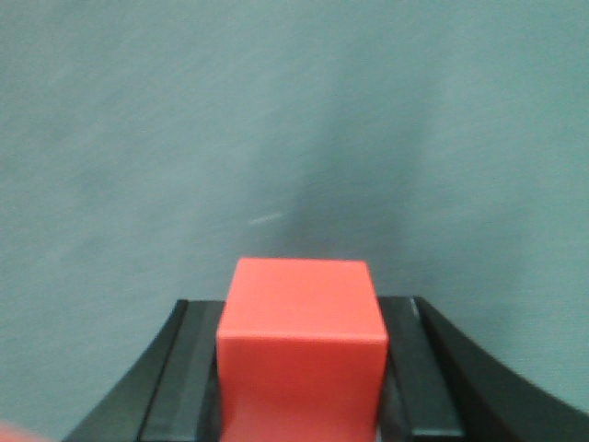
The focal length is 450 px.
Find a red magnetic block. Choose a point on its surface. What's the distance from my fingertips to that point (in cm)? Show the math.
Where the fingertips would meet: at (294, 319), depth ≈ 12.0 cm
Red magnetic block: at (304, 341), depth ≈ 8.8 cm
Ahead = object depth - fingertip depth = 8.8 - 12.0 = -3.2 cm
Right of the fingertips ≈ 0.2 cm
Down from the fingertips ≈ -0.4 cm
Total distance = sqrt(ahead^2 + right^2 + down^2) = sqrt((-3.2)^2 + 0.2^2 + (-0.4)^2) = 3.2 cm
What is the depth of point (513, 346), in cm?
22.8
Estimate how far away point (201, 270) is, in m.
0.25
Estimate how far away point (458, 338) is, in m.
0.10
